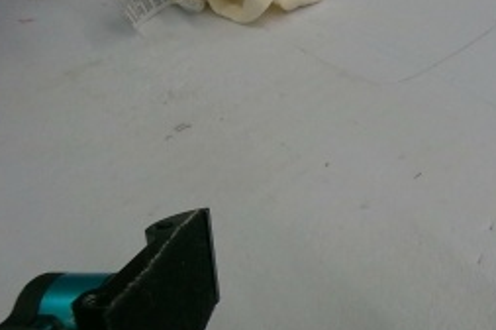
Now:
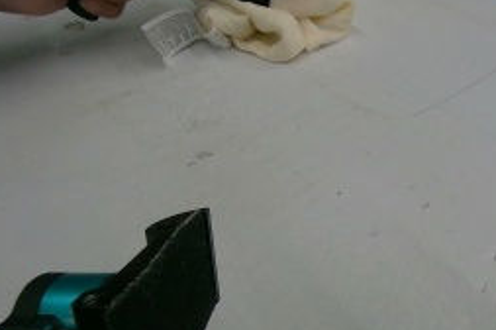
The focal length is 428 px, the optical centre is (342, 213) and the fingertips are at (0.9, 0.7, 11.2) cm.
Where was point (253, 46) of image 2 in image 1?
[229, 10]
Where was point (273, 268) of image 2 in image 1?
[260, 244]
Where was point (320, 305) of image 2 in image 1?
[311, 282]
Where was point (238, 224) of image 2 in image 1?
[221, 200]
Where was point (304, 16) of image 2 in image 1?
out of view
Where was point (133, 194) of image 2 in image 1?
[108, 171]
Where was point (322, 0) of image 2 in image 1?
out of view
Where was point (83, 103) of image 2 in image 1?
[48, 74]
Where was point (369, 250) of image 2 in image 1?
[360, 223]
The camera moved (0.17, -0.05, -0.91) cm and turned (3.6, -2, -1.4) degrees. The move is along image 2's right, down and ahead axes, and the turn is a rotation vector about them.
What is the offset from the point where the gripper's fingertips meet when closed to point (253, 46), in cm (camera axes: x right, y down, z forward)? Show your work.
Same point in image 1: (229, 10)
Lens distortion: small
With the camera's turn undone = (229, 10) rotated by (-3.6, 2, 1.4) degrees = (252, 41)
Disparity in y = 41 − 46 = -5 px, too small to triangulate
Depth by eye ≈ 32.2 cm
Right of the camera = (x − centre x) × depth ÷ focal length = (253 − 342) × 32.2 ÷ 428 = -6.7 cm
Down from the camera = (y − centre y) × depth ÷ focal length = (46 − 213) × 32.2 ÷ 428 = -12.6 cm
From the fingertips = (right, down, depth) − fingertips = (-6.7, -12.6, 32.2) − (0.9, 0.7, 11.2) = (-7.6, -13.3, 21.0) cm
Between the fingers? no
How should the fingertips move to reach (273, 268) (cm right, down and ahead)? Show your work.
Same point in image 1: (260, 244)
Lens distortion: small
With the camera's turn undone = (260, 244) rotated by (-3.6, 2, 1.4) degrees = (274, 269)
Disparity in x = 274 − 273 = 1 px, too small to triangulate
Depth by eye ≈ 18.4 cm
Right of the camera = (x − centre x) × depth ÷ focal length = (273 − 342) × 18.4 ÷ 428 = -3.0 cm
Down from the camera = (y − centre y) × depth ÷ focal length = (268 − 213) × 18.4 ÷ 428 = 2.4 cm
From the fingertips = (right, down, depth) − fingertips = (-3.0, 2.4, 18.4) − (0.9, 0.7, 11.2) = (-3.9, 1.7, 7.2) cm
Between the fingers? no
